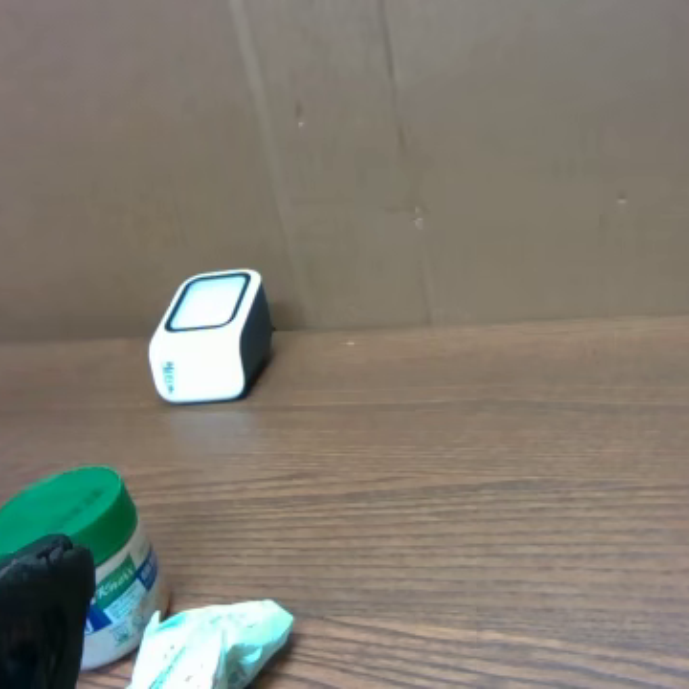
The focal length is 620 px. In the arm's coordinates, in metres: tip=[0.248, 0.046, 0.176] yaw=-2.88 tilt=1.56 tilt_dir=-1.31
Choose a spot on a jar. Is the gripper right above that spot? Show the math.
Jar: pixel (77, 506)
Going straight down, the gripper lands: below the image
Offset right in the image ~ -0.184 m
Offset up in the image ~ 0.171 m
Image right, in the arm's axes = (cos(yaw), sin(yaw)) = (cos(-2.88), sin(-2.88)) = (-0.966, -0.259)
Image up, in the arm's axes = (-sin(yaw), cos(yaw)) = (0.259, -0.966)
Move = offset right * image right + offset up * image up = -0.184 * (-0.966, -0.259) + 0.171 * (0.259, -0.966) = (0.222, -0.118) m
New position = tip + move = (0.248, 0.046) + (0.222, -0.118) = (0.470, -0.072) m
Length of the move = sqrt(0.222**2 + (-0.118)**2) = 0.251 m
Lined up (within 0.02 m)? 0.251 >= 0.02, so no
